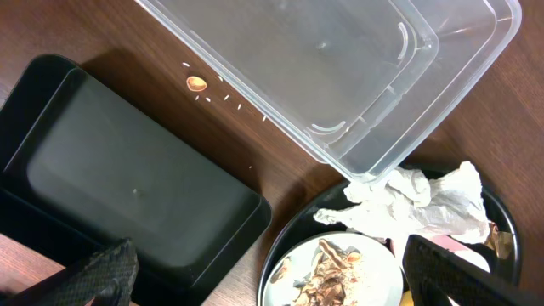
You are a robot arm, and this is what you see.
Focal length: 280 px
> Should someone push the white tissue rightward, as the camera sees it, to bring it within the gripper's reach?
No.
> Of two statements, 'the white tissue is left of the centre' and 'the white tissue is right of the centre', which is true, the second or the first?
The second.
